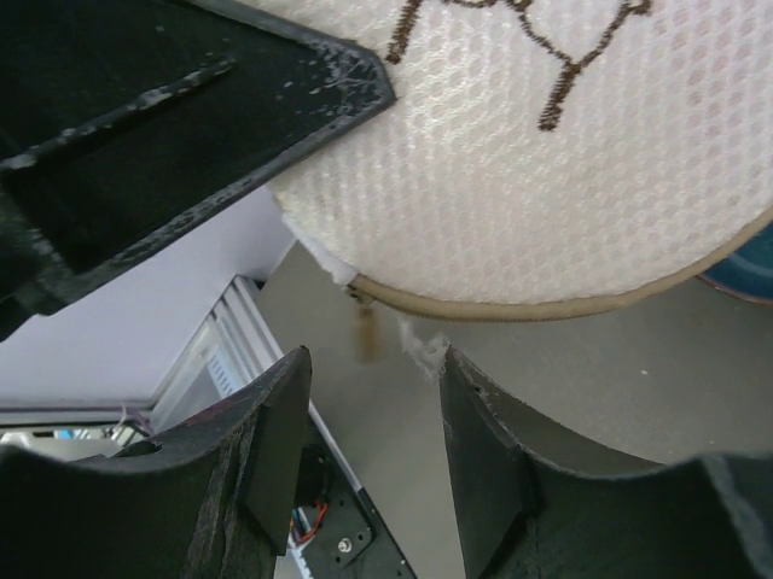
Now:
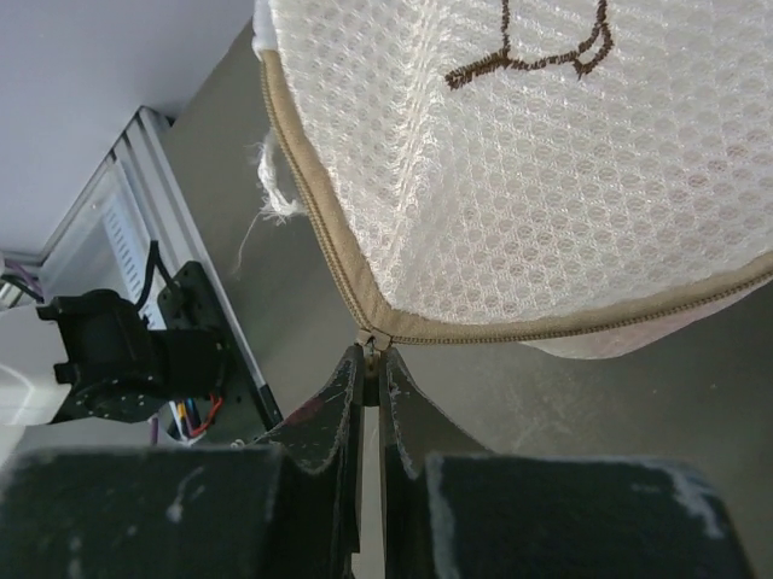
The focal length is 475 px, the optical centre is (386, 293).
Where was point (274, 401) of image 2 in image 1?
[371, 501]
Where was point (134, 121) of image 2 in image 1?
[230, 287]
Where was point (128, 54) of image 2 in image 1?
[231, 242]
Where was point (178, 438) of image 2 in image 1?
[287, 546]
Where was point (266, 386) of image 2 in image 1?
[362, 489]
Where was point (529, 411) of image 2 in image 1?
hidden
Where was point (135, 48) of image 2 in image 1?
[236, 237]
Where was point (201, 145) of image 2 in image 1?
[288, 302]
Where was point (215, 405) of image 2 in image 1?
[321, 511]
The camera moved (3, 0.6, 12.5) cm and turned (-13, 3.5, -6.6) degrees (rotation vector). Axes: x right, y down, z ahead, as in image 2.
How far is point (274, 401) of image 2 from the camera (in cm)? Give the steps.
Match in image 1: (371, 501)
Lens distortion: small
Corrected for the turn = (371, 501) rotated by (13, -3.5, 6.6) degrees = (327, 379)
Parallax in x = 327 - 274 = 53 px
Pixels from centre = 327 - 386 = -59 px
Depth = (focal length · move right - pixels from centre · move ahead) / parallax = (475 · 3 - (-59) · 12.5) / 53 = (1425 - (-737.5)) / 53 = 2162.5 / 53 = 40.8 cm
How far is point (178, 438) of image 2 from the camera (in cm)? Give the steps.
Match in image 1: (287, 546)
Lens distortion: small
Corrected for the turn = (287, 546) rotated by (13, -3.5, 6.6) degrees = (245, 410)
Parallax in x = 245 - 178 = 67 px
Pixels from centre = 245 - 386 = -141 px
Depth = (focal length · move right - pixels from centre · move ahead) / parallax = (475 · 3 - (-141) · 12.5) / 67 = (1425 - (-1762.5)) / 67 = 3187.5 / 67 = 47.6 cm
